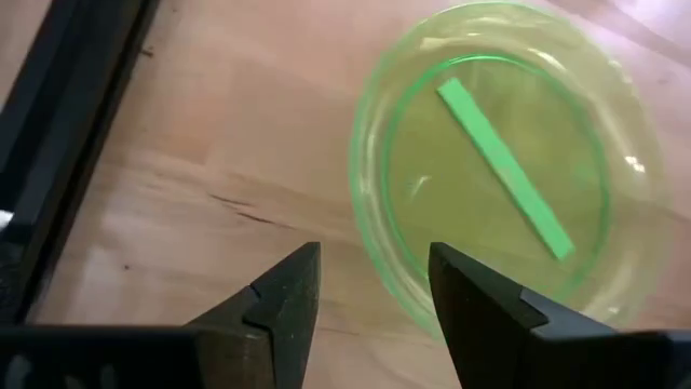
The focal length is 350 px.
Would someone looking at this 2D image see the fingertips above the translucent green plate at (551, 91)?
No.
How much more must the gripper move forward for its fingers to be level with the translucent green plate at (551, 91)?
~0.102 m.
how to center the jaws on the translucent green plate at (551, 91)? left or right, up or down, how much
Right 0.101 m; up 0.045 m.
